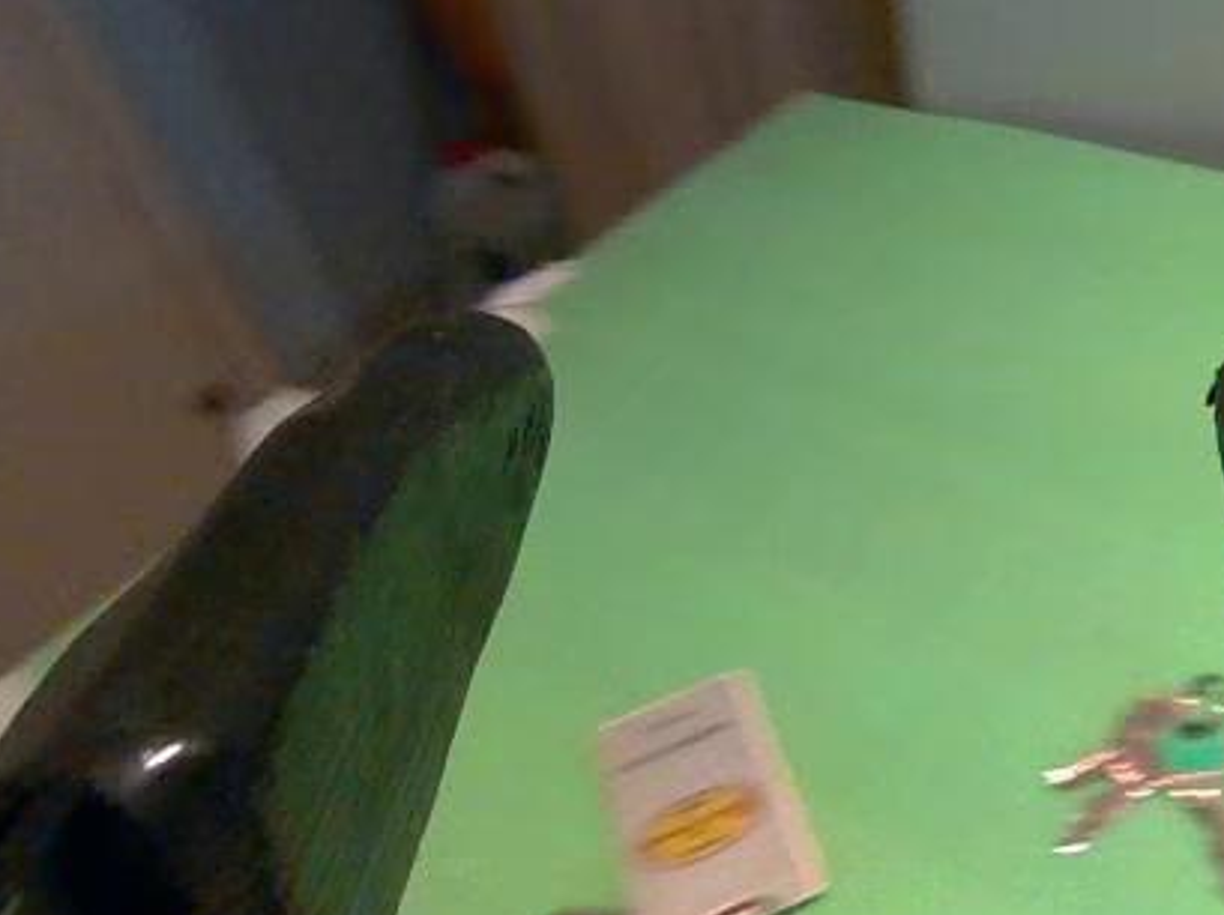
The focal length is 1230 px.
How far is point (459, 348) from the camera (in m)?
0.091
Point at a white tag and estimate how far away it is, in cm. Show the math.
Location: (701, 793)
Edge pixels: (619, 850), (792, 781)
Size in pixels = √((792 − 619)² + (850 − 781)²) = 186 px
True size ≈ 5.2 cm
Distance = focal length × true size / size in pixels = 1230 × 5.2 / 186 = 34.4 cm
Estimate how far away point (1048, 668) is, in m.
0.363
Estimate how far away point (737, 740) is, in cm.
36.6
